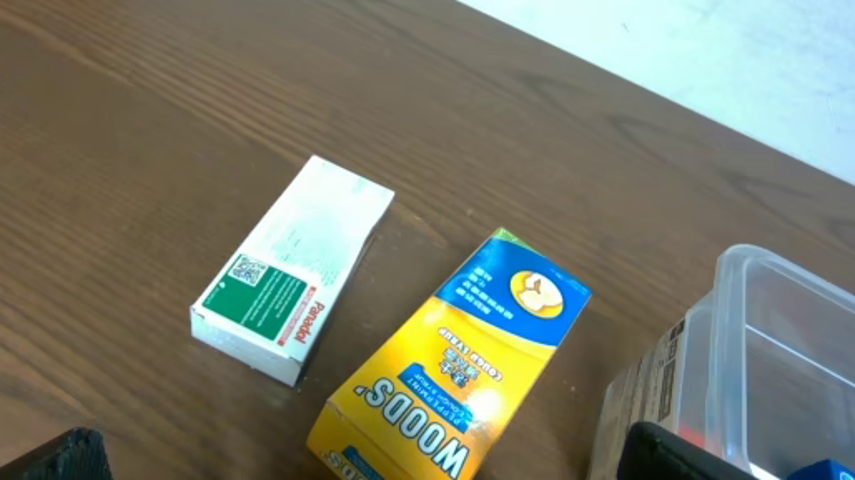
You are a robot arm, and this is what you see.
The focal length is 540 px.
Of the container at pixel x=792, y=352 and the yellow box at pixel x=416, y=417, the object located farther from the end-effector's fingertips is the container.
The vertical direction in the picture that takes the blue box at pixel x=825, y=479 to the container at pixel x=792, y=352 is up.
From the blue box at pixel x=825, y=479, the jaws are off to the left as seen in the photo.
